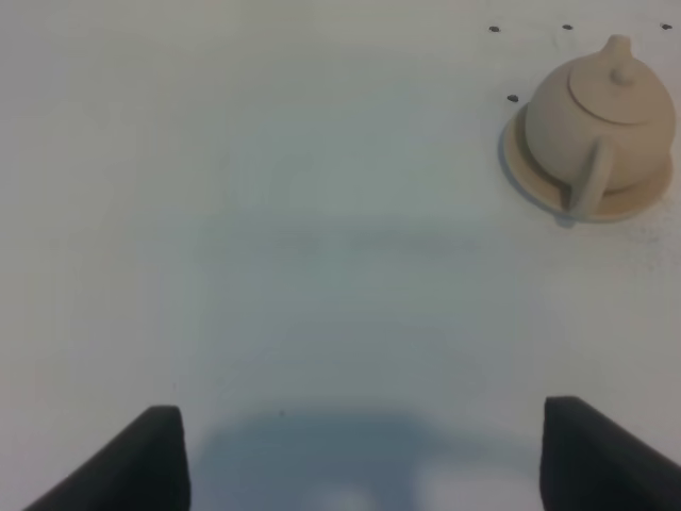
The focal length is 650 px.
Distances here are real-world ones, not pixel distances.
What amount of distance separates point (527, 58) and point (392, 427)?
0.956 ft

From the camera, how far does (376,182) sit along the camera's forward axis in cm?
41.5

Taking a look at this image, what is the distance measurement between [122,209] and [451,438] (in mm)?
234

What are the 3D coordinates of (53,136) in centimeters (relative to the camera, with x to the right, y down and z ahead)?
(-18.6, -7.5, 42.5)

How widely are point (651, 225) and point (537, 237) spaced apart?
0.239 ft

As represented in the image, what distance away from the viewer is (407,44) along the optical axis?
18.89 inches

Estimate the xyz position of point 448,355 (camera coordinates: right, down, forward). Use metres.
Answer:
(0.060, 0.057, 0.357)

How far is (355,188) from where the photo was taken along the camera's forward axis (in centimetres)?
41.2

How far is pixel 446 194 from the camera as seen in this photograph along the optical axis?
1.354 feet

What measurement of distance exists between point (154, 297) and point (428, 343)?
0.512 feet

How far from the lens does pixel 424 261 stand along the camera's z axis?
0.387m

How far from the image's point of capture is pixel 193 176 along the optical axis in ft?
1.352

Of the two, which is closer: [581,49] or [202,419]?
[202,419]

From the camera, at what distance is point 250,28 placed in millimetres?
484

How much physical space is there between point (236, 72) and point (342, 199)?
0.427ft

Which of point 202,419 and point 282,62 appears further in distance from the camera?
point 282,62

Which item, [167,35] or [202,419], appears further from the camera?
[167,35]

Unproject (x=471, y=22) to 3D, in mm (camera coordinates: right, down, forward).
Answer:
(100, -173, 493)

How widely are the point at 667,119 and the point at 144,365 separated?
320 millimetres

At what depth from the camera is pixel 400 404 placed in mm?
343

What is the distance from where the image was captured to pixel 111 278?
37.3 centimetres
